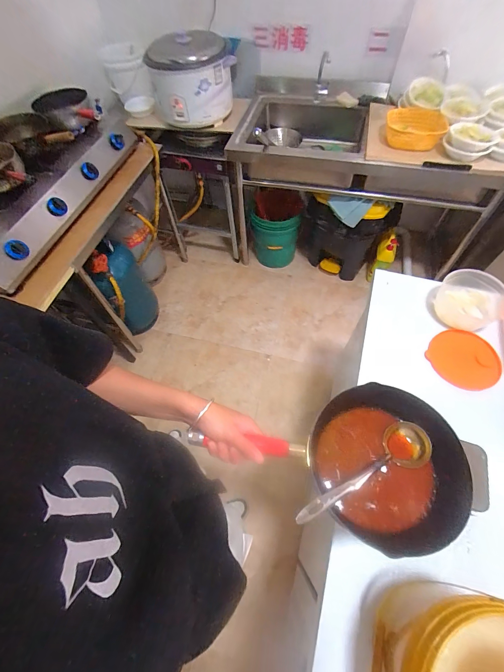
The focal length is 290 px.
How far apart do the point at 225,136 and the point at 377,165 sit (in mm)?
696

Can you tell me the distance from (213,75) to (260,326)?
1.140 m

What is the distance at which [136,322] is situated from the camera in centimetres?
152.4

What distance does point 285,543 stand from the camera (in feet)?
3.836

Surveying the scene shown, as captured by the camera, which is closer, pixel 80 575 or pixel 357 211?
pixel 80 575

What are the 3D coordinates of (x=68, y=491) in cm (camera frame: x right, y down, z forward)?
(-14.8, 12.5, 23.1)

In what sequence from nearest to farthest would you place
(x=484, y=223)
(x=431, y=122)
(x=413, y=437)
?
(x=413, y=437)
(x=431, y=122)
(x=484, y=223)

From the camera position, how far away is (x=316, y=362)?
1.573 metres

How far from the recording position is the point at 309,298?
175.9 cm

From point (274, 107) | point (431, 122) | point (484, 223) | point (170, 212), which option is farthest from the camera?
point (170, 212)

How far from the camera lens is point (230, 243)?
1845mm

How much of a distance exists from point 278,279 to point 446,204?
0.931m

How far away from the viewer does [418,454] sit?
1.514ft

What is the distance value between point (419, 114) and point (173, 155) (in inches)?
41.71

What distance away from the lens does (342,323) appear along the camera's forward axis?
1.640 m

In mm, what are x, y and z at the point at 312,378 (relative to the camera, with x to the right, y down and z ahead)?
(326, 228, 1559)

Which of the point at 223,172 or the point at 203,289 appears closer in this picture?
the point at 223,172

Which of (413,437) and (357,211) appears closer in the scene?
(413,437)

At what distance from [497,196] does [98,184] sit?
1593 millimetres

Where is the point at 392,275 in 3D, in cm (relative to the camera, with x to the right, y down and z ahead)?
(40.8, -17.6, 83.6)

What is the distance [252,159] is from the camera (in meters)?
1.266

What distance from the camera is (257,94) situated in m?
1.433

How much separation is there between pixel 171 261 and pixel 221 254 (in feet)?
1.132
